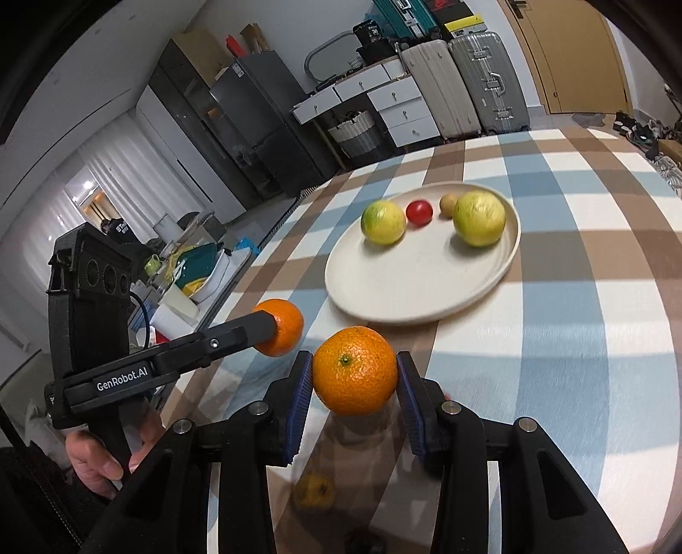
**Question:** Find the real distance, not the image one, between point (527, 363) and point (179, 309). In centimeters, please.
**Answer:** 81.1 cm

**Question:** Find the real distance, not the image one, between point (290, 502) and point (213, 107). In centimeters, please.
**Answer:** 319.8 cm

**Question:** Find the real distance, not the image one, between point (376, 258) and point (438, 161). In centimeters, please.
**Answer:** 25.3 cm

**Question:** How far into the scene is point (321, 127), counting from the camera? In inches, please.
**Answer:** 77.4 in

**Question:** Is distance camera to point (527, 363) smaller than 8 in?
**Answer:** yes

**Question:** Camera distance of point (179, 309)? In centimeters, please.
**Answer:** 65.1 cm

